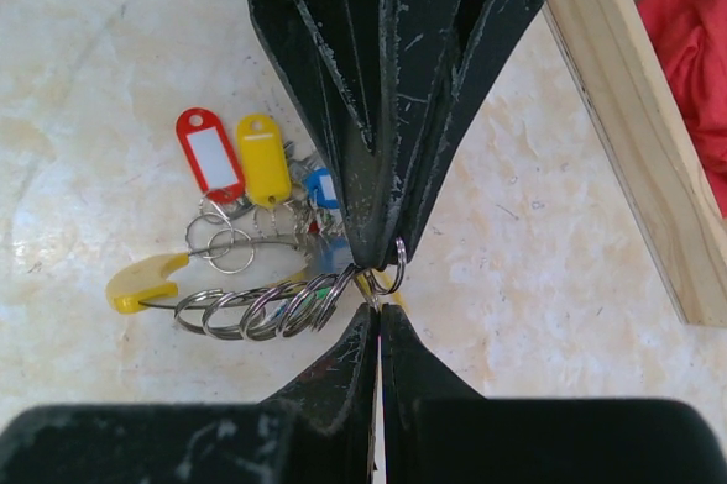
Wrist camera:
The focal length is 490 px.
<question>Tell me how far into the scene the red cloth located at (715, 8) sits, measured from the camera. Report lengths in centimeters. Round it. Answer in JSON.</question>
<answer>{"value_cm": 31}</answer>
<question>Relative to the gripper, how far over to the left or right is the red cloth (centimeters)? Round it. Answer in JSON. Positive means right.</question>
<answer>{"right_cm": 21}</answer>
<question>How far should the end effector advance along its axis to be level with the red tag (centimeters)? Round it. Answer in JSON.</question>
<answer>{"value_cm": 11}</answer>
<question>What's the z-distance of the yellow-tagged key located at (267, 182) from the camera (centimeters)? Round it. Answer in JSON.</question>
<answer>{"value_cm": 24}</answer>
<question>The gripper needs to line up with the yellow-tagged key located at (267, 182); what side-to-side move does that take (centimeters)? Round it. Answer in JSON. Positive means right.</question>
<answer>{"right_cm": -6}</answer>
